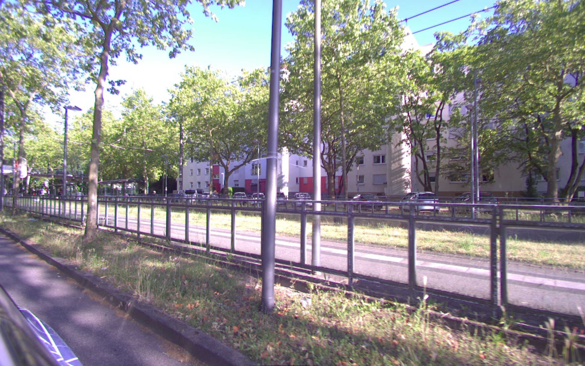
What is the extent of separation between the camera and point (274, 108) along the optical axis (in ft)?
11.0

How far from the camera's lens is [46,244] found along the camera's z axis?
23.8ft

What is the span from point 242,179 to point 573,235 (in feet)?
172

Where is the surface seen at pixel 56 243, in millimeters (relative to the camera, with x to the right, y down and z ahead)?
(-5347, 1374, 7035)

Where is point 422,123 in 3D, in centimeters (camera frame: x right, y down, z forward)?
(1429, -604, 3227)

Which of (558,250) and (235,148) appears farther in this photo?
(235,148)

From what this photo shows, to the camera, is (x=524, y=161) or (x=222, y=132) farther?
(x=524, y=161)

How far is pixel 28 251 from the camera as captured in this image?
24.4 feet

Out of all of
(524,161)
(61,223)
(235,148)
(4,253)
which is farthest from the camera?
(235,148)

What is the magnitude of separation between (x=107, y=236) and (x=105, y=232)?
643mm

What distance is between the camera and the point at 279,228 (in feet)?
36.7

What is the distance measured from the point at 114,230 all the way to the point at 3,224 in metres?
6.83

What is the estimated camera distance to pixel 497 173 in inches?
1383

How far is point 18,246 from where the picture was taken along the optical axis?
8.16 meters

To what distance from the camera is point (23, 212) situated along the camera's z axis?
16429 mm

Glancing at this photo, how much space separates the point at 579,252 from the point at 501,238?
275 centimetres

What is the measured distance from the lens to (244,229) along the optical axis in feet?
37.4

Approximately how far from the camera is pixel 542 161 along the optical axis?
2912cm

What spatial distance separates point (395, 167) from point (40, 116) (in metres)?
36.8

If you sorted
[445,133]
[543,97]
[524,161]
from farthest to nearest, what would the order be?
[445,133], [524,161], [543,97]

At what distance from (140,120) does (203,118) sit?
9.62 m

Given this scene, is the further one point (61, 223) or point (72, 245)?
point (61, 223)

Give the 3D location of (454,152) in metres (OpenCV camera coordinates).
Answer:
(18.84, -3.23, 34.40)
